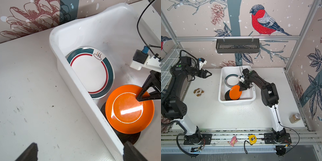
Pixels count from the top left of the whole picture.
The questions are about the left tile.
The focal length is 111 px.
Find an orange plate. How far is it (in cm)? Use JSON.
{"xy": [129, 110], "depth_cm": 36.5}
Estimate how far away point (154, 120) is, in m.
0.430
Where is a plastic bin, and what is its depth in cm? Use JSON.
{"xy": [102, 22], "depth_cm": 35.3}
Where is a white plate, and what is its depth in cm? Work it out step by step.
Pixel: (92, 73)
Endpoints: (79, 47), (108, 92)
Span in pixels = √((108 - 79)² + (92 - 47)²) = 54 px
Physical span ≈ 17.8 cm
Distance = focal length × physical span / span in pixels = 111 × 17.8 / 54 = 36.6 cm
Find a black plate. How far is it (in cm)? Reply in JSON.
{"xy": [128, 137], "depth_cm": 37.0}
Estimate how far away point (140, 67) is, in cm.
30.8
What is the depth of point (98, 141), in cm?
35.4
